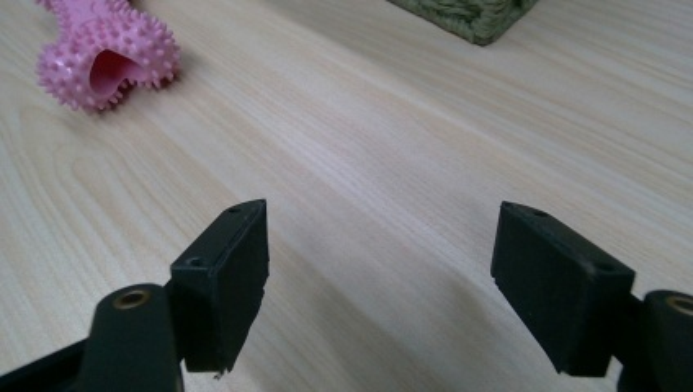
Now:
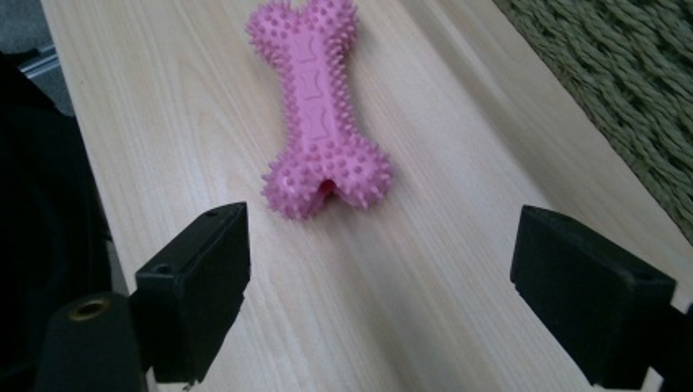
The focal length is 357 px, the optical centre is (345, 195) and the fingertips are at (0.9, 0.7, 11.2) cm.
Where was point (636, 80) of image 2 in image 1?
out of view
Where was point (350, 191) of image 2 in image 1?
[133, 57]
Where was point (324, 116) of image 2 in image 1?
[93, 6]
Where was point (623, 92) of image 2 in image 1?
out of view
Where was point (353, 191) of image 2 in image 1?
[137, 57]
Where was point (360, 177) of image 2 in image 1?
[141, 44]
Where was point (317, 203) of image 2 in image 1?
[107, 84]
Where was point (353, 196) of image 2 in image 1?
[139, 61]
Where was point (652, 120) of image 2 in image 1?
out of view
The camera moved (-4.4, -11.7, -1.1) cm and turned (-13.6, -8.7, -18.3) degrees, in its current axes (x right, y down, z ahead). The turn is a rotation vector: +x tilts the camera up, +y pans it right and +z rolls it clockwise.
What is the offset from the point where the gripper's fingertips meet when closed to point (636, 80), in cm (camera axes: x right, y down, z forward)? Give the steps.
Same point in image 1: out of view, so can't triangulate
Depth by eye ≈ 14.3 cm
Right of the camera ≈ 11.8 cm
Down from the camera ≈ -4.7 cm
From the fingertips = (right, down, depth) - fingertips = (11.8, -4.7, 14.3) - (0.9, 0.7, 11.2) = (10.9, -5.4, 3.1) cm
If I closed now, would that point be between the fingertips? no
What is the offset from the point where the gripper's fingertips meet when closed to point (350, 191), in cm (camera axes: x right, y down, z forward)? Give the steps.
Same point in image 1: (133, 57)
Lens distortion: small
Without the rotation = (133, 57) rotated by (13.6, 8.7, 18.3) degrees = (245, -96)
Parallax in y = -96 - 191 = -287 px
Pixels from centre = -96 - 195 = -291 px
Depth = (focal length · move down - pixels from centre · move ahead) / parallax = (357 · (-11.7) - (-291) · (-1.1)) / (-287) = (-4176.9 - 320.1) / (-287) = -4497 / (-287) = 15.7 cm
Right of the camera = (x - centre x) · depth / focal length = (350 - 345) · 15.7 / 357 = 0.2 cm
Down from the camera = (y - centre y) · depth / focal length = (191 - 195) · 15.7 / 357 = -0.2 cm
From the fingertips = (right, down, depth) - fingertips = (0.2, -0.2, 15.7) - (0.9, 0.7, 11.2) = (-0.7, -0.9, 4.5) cm
If I closed now, would that point be between the fingertips? no
